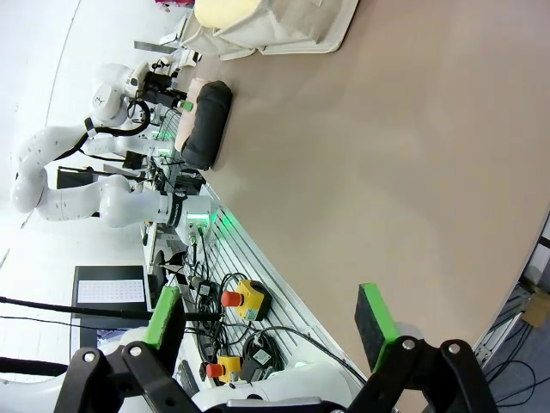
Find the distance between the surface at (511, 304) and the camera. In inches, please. 27.0 in
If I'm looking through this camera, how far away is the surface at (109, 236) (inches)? 172.0 in
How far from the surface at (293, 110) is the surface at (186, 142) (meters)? 0.345 m
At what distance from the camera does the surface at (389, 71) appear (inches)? 11.9 in
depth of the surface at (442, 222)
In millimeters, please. 235 mm
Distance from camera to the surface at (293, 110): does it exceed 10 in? yes
